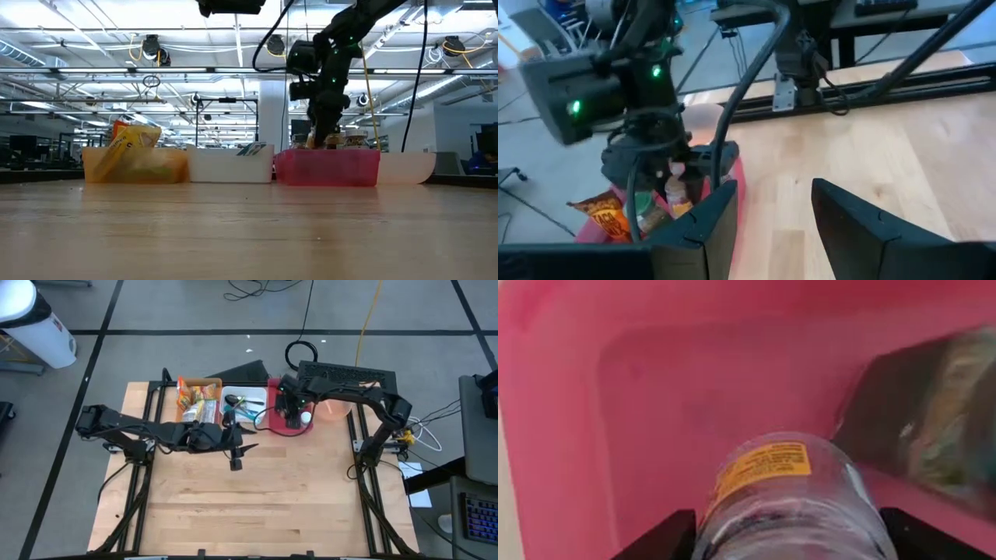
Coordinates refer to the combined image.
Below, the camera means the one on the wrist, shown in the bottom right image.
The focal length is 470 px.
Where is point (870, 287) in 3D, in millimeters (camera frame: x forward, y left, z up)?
(193, -50, 53)

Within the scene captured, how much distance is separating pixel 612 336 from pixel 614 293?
1.7 cm

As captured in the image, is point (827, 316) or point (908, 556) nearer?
point (908, 556)

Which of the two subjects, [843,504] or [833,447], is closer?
[843,504]

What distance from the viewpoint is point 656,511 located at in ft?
0.612

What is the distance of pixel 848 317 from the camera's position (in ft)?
0.632

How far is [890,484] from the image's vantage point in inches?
7.66

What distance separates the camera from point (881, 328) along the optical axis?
19.4 cm

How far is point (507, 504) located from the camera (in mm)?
181

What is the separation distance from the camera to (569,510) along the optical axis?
0.184 metres

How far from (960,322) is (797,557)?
16.3 centimetres

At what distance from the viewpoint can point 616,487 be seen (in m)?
0.185

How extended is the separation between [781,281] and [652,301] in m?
0.052

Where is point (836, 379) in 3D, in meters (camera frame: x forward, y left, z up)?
(0.193, -0.036, 0.016)

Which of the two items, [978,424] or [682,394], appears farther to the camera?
[682,394]

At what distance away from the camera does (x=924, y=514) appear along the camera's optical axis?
0.646 feet

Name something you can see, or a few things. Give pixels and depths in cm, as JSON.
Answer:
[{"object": "pink bin", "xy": [637, 345], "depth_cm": 18.5}, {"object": "orange label", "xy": [759, 463], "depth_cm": 9.6}]

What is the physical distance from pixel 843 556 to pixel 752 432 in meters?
0.122
